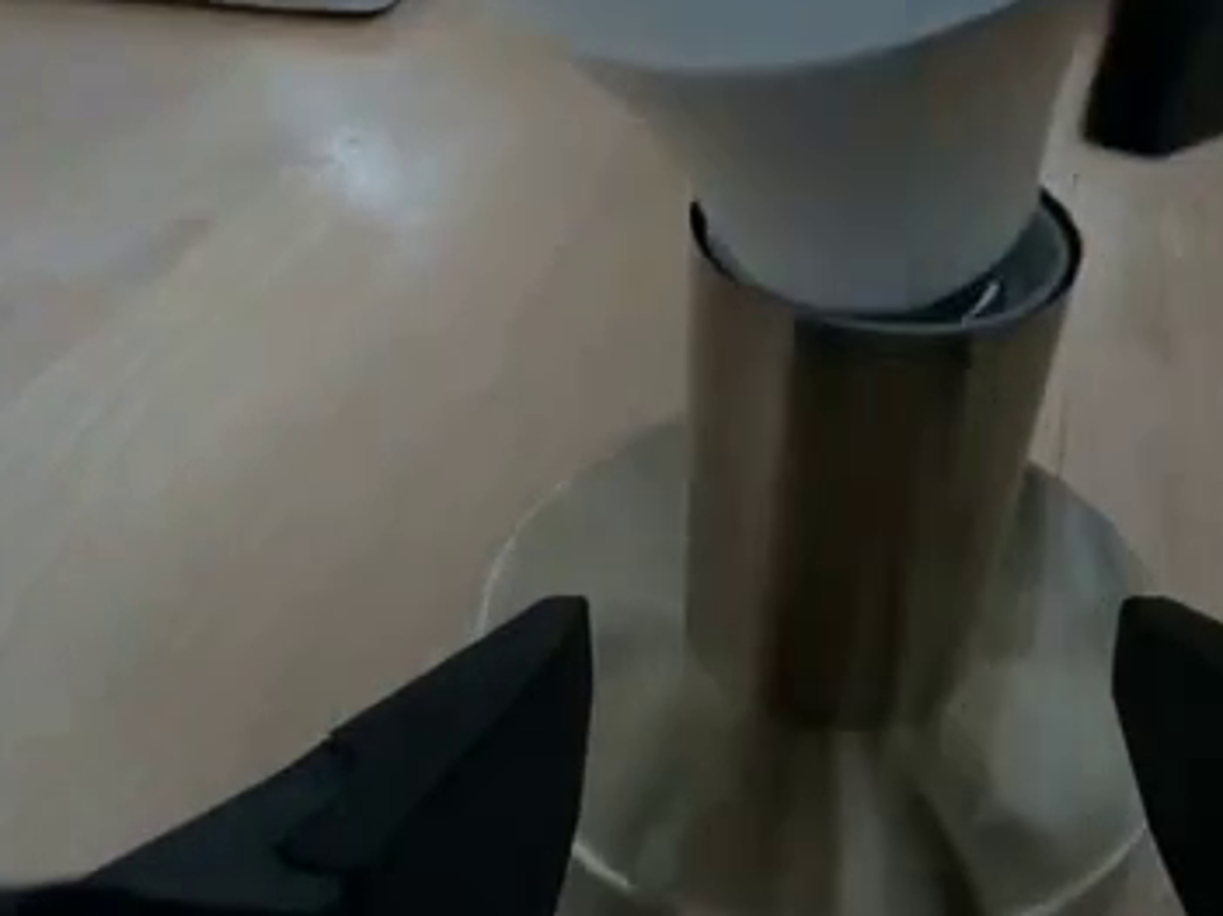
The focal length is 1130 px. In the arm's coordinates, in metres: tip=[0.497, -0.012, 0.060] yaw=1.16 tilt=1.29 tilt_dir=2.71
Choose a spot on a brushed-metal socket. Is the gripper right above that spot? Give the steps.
Brushed-metal socket: at (851, 510)
Where the gripper would land: (806, 898)
Gap right in the image ≈ 0.001 m
Gap up in the image ≈ 0.018 m
Image right, in the arm's axes = (cos(yaw), sin(yaw)) = (cos(1.16), sin(1.16)) = (0.399, 0.917)
Image up, in the arm's axes = (-sin(yaw), cos(yaw)) = (-0.917, 0.399)
Move = gap right × image right + gap up × image up = 0.001 × (0.399, 0.917) + 0.018 × (-0.917, 0.399) = (-0.016, 0.008) m
Target = tip + move = (0.497, -0.012) + (-0.016, 0.008) = (0.481, -0.004) m
Distance to move = √((-0.016)² + 0.008²) = 0.018 m
Lined up (within 0.02 m)? 0.018 < 0.02, so yes
